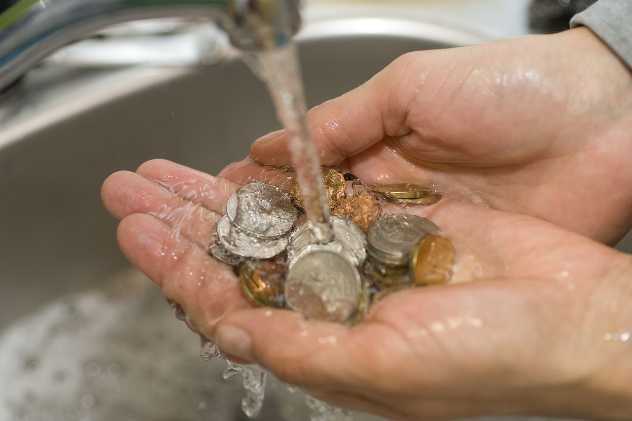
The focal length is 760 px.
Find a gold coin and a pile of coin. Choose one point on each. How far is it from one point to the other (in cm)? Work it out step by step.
Gold coin: at (403, 190), depth ≈ 25.2 cm
Pile of coin: at (336, 262), depth ≈ 22.4 cm
Difference across the image ≈ 3.2 cm
Depth difference = 25.2 - 22.4 = 2.8 cm
Distance = sqrt(difference across the image^2 + depth difference^2) = sqrt(3.2^2 + 2.8^2) = 4.3 cm
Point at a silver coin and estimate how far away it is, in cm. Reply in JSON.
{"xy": [339, 242], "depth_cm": 23.8}
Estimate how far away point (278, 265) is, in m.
0.237
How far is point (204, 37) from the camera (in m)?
0.302
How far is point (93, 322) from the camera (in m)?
0.315
